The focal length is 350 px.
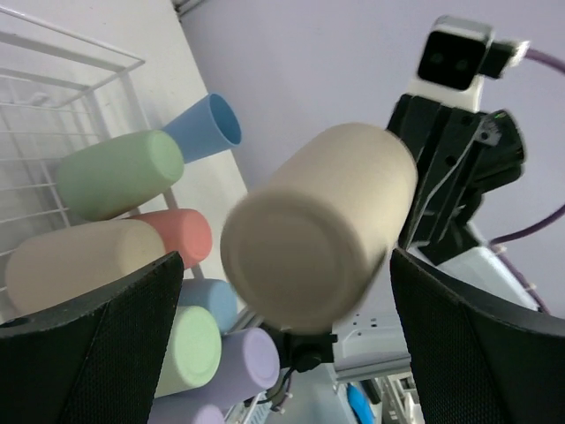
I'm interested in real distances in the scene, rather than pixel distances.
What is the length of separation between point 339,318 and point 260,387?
23.4 centimetres

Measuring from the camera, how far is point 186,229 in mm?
330

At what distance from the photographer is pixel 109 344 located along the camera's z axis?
9.0 cm

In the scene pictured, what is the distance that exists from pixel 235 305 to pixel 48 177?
232 mm

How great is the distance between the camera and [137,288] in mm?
106

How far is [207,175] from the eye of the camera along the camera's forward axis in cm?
66.9

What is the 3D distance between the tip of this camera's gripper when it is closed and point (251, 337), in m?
0.228

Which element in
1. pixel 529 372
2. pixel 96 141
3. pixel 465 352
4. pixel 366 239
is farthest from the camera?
pixel 96 141

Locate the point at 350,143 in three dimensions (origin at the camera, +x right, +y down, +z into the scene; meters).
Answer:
(0.031, -0.035, 0.171)

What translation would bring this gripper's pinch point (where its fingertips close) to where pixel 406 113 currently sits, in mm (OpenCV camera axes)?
(89, -92, 103)

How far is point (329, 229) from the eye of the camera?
12.3 centimetres

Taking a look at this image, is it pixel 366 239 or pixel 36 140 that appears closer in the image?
pixel 366 239

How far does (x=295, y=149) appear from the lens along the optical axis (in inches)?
33.34

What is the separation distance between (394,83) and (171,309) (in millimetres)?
753

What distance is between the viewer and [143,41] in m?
0.623

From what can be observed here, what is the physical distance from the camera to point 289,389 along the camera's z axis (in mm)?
649

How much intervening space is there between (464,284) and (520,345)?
0.040 m

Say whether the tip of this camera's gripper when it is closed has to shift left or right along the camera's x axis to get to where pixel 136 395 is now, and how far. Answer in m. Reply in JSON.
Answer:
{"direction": "left", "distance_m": 0.045}

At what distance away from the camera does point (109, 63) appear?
36.2 centimetres

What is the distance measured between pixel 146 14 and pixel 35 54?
0.325 m

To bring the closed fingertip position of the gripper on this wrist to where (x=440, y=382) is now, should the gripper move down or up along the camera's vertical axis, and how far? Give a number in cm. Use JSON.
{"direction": "down", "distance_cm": 2.9}

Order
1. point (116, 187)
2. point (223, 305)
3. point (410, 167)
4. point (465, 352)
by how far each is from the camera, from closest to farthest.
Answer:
point (465, 352), point (410, 167), point (116, 187), point (223, 305)

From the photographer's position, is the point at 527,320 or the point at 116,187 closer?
the point at 527,320

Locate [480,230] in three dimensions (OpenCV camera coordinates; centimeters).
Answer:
(43.0, 3.7, 76.5)

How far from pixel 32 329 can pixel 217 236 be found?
0.567 metres

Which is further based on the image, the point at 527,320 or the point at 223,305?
the point at 223,305

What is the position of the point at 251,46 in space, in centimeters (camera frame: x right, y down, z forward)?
(-8.8, -40.2, 82.7)
